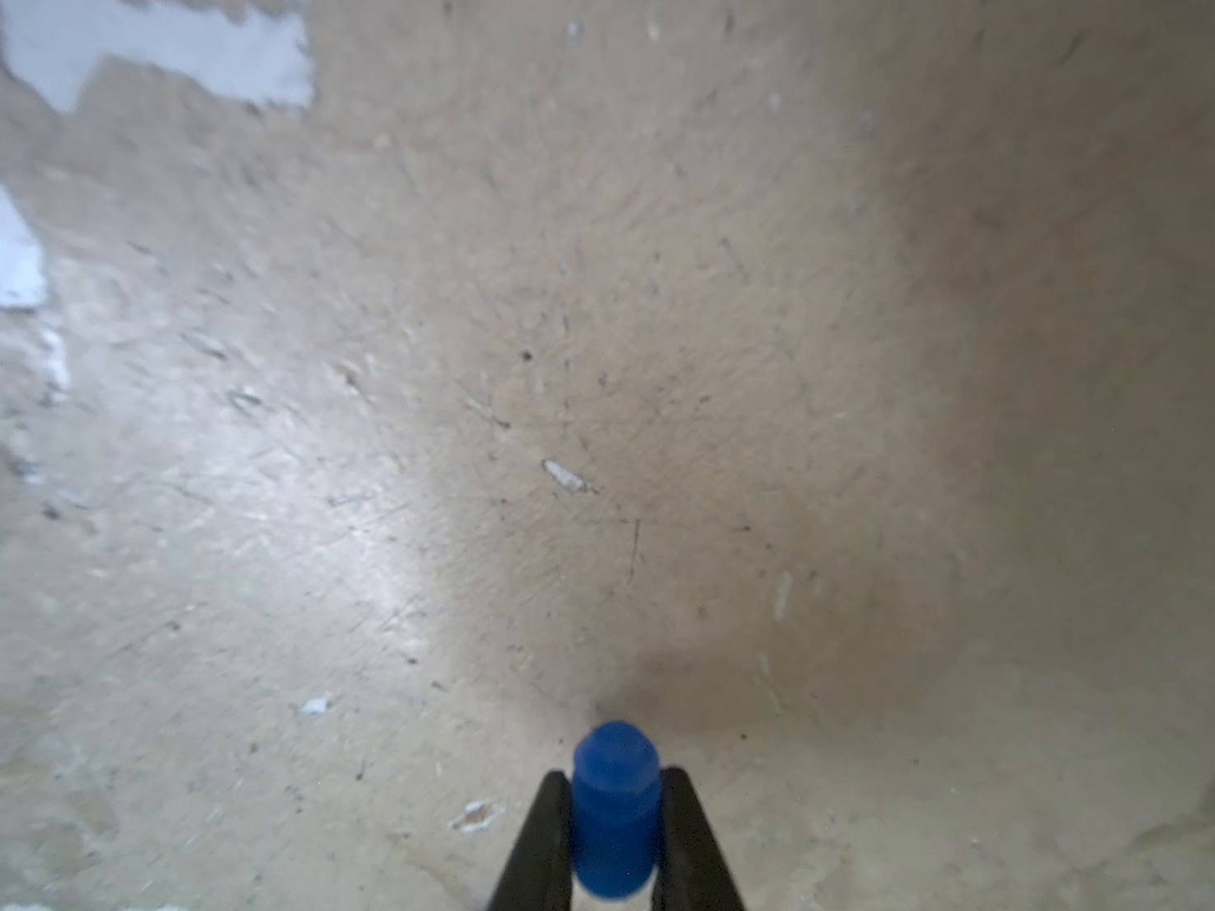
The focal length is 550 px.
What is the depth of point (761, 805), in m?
0.12
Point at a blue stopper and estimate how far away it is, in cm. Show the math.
Position in the image: (614, 808)
Edge pixels: (573, 811), (660, 811)
Apparent size = 660 - 573 = 87 px
Real size ≈ 1.3 cm
Distance = focal length * real size / apparent size = 550 * 1.3 / 87 = 8.2 cm
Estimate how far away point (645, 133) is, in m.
0.07
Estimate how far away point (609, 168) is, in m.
0.07
